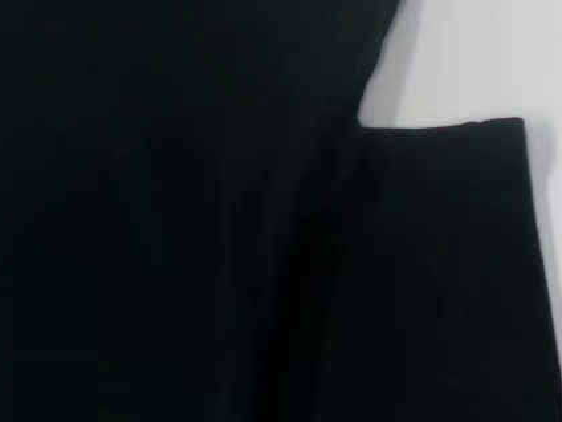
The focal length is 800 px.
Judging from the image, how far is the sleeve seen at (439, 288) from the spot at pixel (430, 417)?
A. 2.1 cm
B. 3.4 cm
B

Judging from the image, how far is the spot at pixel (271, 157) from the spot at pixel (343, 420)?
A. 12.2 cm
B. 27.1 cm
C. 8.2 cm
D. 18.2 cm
C

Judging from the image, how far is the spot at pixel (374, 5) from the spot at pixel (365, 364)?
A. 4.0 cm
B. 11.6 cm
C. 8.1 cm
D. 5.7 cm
B

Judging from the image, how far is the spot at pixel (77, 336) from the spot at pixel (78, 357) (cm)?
0.7 cm

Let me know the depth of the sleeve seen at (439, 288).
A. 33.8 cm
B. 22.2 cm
B

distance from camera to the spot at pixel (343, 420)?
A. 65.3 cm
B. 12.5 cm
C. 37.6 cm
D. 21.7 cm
D

